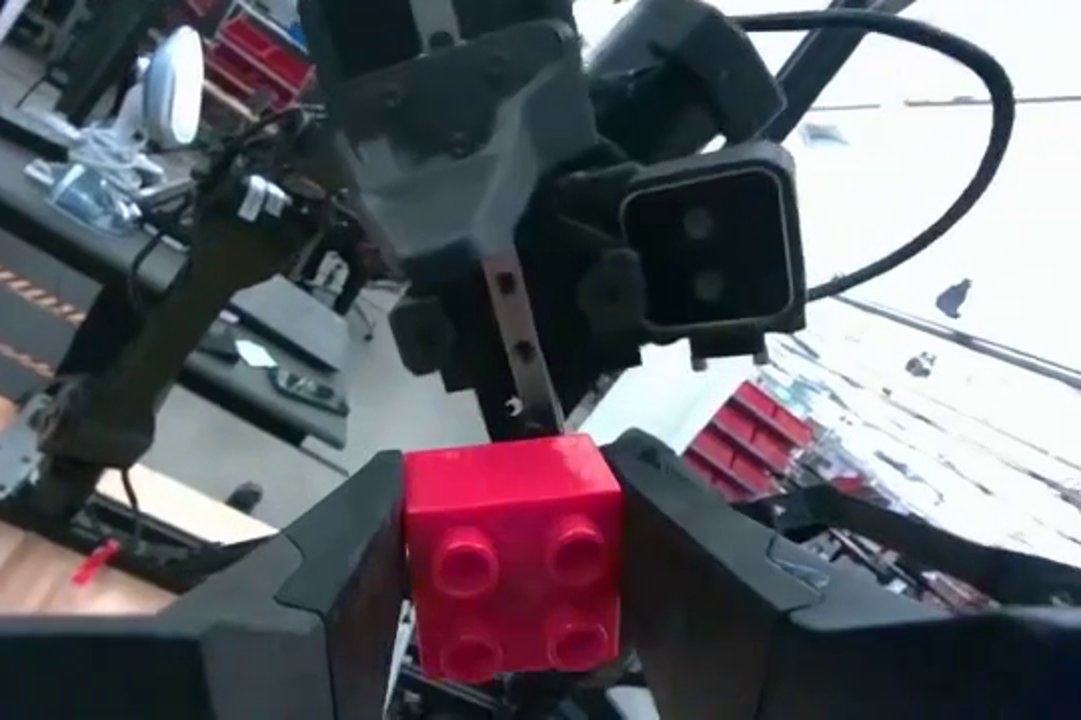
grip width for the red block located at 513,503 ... 3 cm
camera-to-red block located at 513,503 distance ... 9 cm
